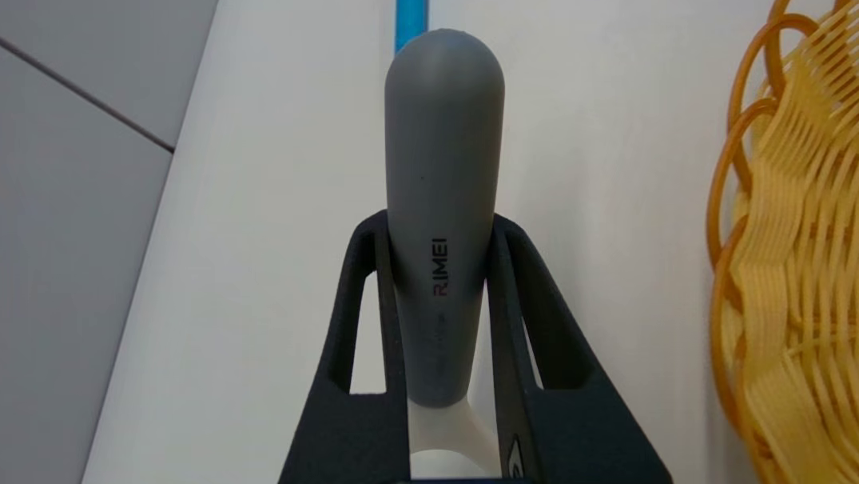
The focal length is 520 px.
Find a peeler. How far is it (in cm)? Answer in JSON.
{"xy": [443, 183], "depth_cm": 10.3}
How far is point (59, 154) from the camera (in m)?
0.240
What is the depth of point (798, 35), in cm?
15.2
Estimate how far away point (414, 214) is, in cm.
10.9
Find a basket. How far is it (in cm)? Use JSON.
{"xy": [819, 279], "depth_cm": 14.8}
